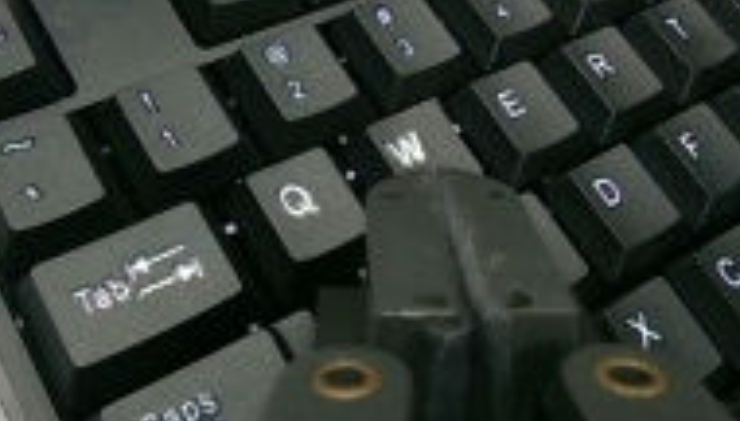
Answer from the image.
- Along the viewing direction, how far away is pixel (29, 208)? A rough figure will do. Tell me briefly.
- Pixel (29, 208) appears at a camera distance of 10 centimetres.
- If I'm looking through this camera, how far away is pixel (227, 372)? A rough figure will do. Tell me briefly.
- The picture puts pixel (227, 372) at a depth of 10 centimetres.
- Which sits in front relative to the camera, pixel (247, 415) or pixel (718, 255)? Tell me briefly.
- Depth-wise, of pixel (247, 415) and pixel (718, 255), the nearer is pixel (247, 415).
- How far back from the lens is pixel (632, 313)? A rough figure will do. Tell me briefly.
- The picture puts pixel (632, 313) at a depth of 12 centimetres.
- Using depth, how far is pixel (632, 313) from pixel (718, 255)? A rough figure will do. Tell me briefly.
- distance from pixel (632, 313) to pixel (718, 255) is roughly 2 centimetres
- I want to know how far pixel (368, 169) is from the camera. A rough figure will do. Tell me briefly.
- The range from the camera to pixel (368, 169) is 12 centimetres.
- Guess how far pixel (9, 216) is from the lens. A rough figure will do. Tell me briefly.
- Pixel (9, 216) lies at roughly 10 centimetres from the camera.
